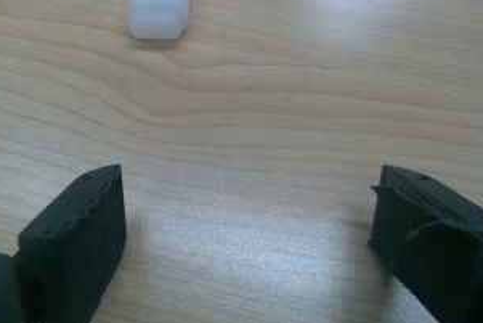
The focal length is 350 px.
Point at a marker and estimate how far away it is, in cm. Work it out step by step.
Pixel: (156, 10)
Endpoints: (127, 6), (188, 6)
Apparent size = 188 - 127 = 61 px
True size ≈ 2.4 cm
Depth = focal length × true size / apparent size = 350 × 2.4 / 61 = 13.8 cm
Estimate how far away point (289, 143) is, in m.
0.122
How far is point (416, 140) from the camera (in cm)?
12.2
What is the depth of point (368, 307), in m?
0.095
